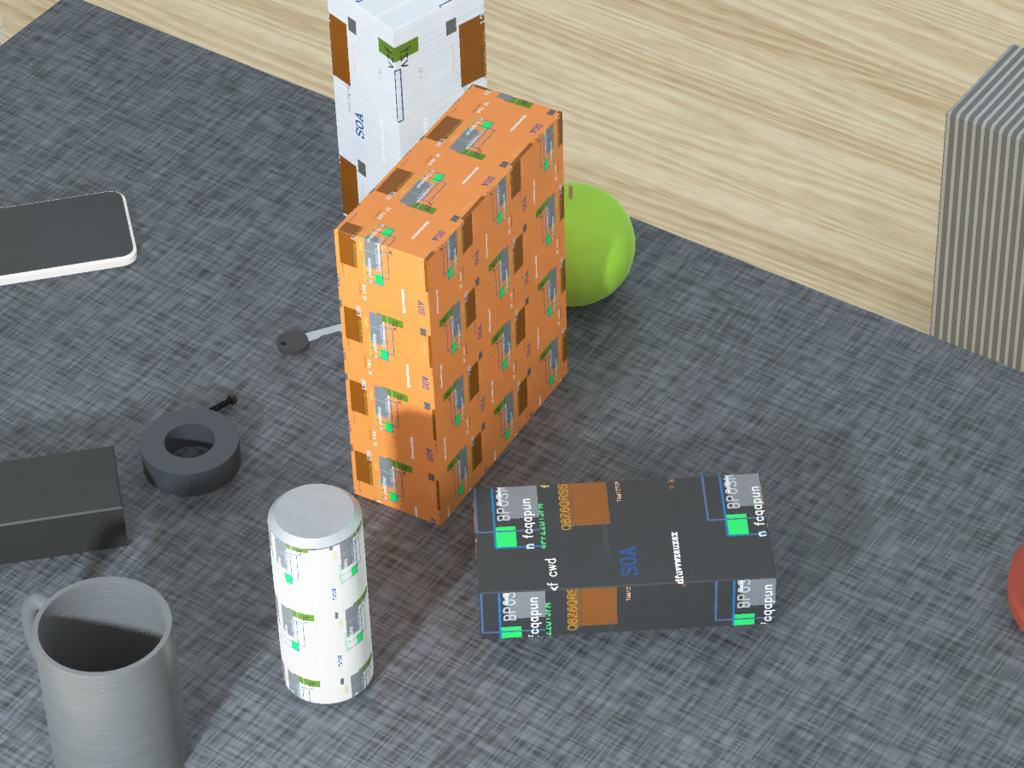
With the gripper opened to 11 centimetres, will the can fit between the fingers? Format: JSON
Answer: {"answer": true}
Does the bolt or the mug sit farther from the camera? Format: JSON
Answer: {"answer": "bolt"}
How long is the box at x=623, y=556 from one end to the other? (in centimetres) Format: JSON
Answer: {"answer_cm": 17}
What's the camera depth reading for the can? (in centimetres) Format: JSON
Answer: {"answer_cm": 190}
